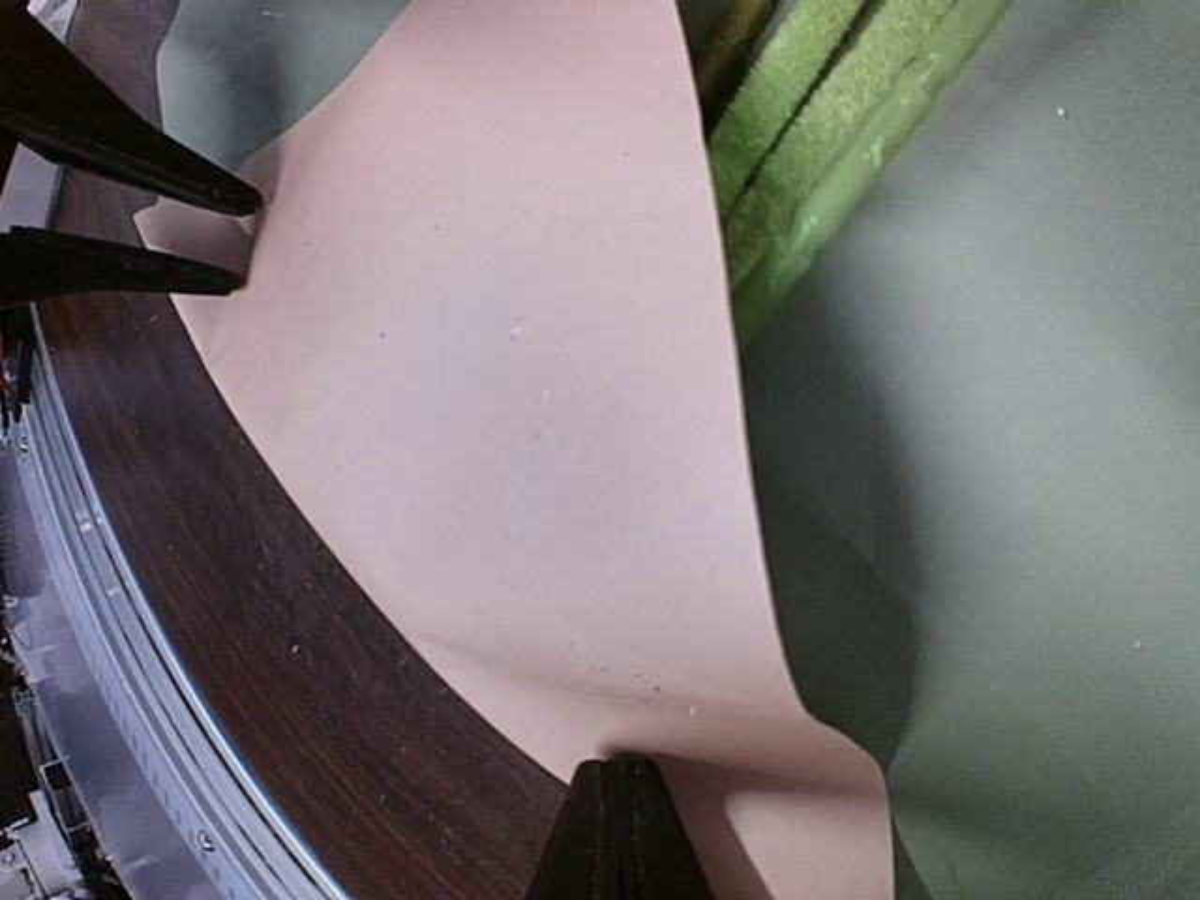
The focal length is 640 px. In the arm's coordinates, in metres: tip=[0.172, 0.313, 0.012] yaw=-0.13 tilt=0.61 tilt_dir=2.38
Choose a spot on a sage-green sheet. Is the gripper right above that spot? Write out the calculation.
Sage-green sheet: at (1013, 469)
Going straight down, the gripper lands at: (623, 782)
Error right in the image: about 0.053 m
Error up in the image: about 0.053 m
Image right, in the arm's axes = (cos(yaw), sin(yaw)) = (cos(-0.13), sin(-0.13)) = (0.992, -0.130)
Image up, in the arm's axes = (-sin(yaw), cos(yaw)) = (0.130, 0.992)
Move = error right * image right + error up * image up = 0.053 * (0.992, -0.130) + 0.053 * (0.130, 0.992) = (0.059, 0.046) m
Target = tip + move = (0.172, 0.313) + (0.059, 0.046) = (0.231, 0.359) m
Distance to move = sqrt(0.059^2 + 0.046^2) = 0.075 m
Lined up (within 0.02 m)? 0.075 >= 0.02, so no
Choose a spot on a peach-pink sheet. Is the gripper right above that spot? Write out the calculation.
Peach-pink sheet: at (509, 375)
Going straight down, the gripper lands at: (623, 782)
Error right in the image: about -0.019 m
Error up in the image: about 0.066 m
Image right, in the arm's axes = (cos(yaw), sin(yaw)) = (cos(-0.13), sin(-0.13)) = (0.992, -0.130)
Image up, in the arm's axes = (-sin(yaw), cos(yaw)) = (0.130, 0.992)
Move = error right * image right + error up * image up = -0.019 * (0.992, -0.130) + 0.066 * (0.130, 0.992) = (-0.010, 0.068) m
Target = tip + move = (0.172, 0.313) + (-0.010, 0.068) = (0.162, 0.381) m
Distance to move = sqrt((-0.010)^2 + 0.068^2) = 0.069 m
Lined up (within 0.02 m)? 0.069 >= 0.02, so no
